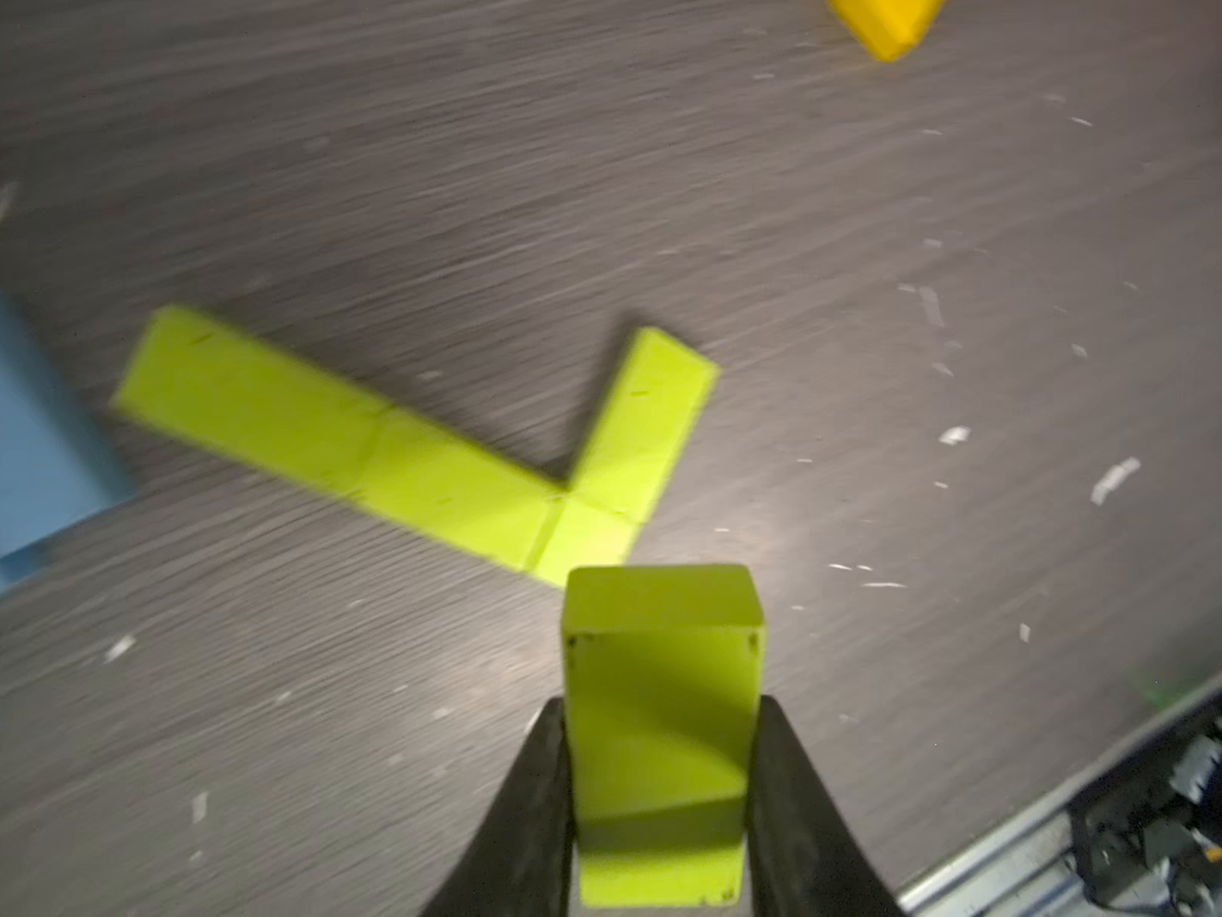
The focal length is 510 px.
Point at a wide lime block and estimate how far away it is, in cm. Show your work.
Location: (661, 628)
Opposite edges: (567, 738), (753, 734)
Apparent size = √((753 − 567)² + (738 − 734)²) = 186 px
Physical size ≈ 2.8 cm
Depth = focal length × physical size ÷ apparent size = 510 × 2.8 ÷ 186 = 7.7 cm
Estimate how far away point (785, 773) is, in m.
0.08
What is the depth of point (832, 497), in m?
0.22
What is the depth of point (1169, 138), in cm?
25.2
